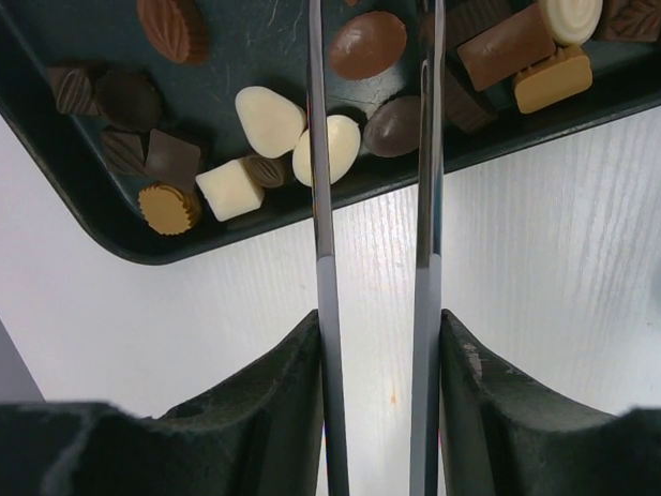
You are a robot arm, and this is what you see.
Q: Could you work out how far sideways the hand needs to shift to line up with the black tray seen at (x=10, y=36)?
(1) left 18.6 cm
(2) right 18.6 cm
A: 1
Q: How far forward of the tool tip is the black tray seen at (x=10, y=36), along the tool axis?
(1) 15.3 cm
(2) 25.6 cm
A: 1
